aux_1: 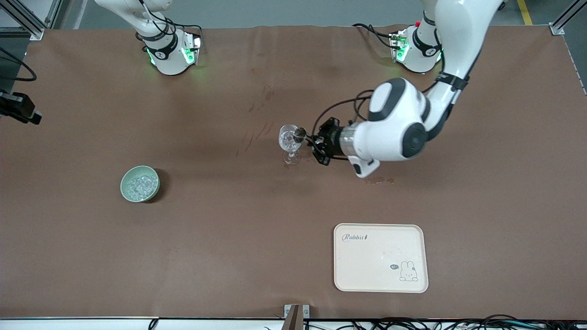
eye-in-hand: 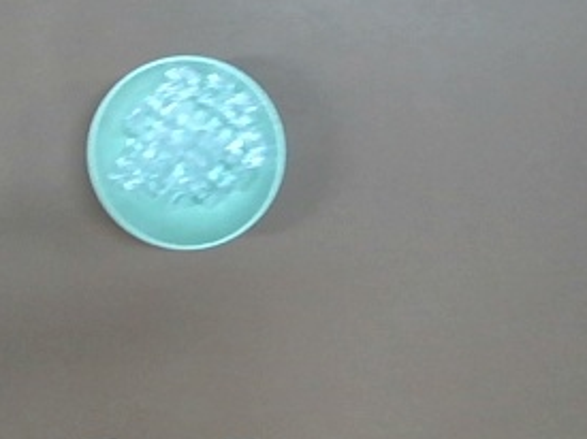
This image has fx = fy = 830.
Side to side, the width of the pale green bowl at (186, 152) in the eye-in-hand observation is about 14.2 centimeters.
